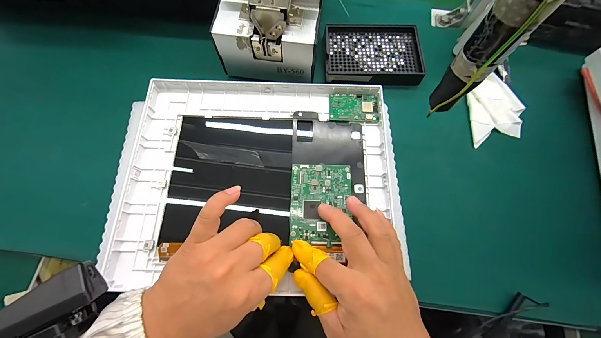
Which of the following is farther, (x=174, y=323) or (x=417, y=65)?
(x=417, y=65)

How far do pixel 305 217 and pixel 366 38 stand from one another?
284 millimetres

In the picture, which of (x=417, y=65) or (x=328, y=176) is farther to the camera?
(x=417, y=65)

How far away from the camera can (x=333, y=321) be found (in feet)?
0.721

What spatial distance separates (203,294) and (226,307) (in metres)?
0.019

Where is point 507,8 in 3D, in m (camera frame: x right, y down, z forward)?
(0.138, -0.107, 0.168)

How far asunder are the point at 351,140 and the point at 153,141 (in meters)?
0.251

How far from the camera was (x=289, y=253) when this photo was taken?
257 millimetres

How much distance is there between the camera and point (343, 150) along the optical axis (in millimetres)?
312

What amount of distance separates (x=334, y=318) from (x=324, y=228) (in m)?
0.087

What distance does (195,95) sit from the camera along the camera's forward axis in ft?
1.115

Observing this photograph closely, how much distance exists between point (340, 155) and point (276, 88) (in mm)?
125

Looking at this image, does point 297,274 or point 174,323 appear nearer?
point 174,323

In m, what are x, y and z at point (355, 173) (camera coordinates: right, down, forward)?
(0.066, 0.005, 0.305)

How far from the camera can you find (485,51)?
0.641 ft

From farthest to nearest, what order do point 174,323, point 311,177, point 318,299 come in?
point 311,177 > point 318,299 > point 174,323

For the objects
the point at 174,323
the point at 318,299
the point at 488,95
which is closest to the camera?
the point at 174,323

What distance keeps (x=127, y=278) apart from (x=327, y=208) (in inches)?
9.19

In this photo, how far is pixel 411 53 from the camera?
0.370 meters

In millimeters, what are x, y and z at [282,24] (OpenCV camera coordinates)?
(-21, -162, 285)

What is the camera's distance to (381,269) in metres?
0.219

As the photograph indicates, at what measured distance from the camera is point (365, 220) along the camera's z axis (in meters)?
0.244

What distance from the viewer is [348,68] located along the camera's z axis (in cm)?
36.0
